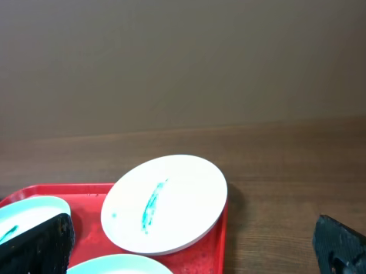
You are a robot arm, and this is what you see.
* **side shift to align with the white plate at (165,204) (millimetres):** left 43
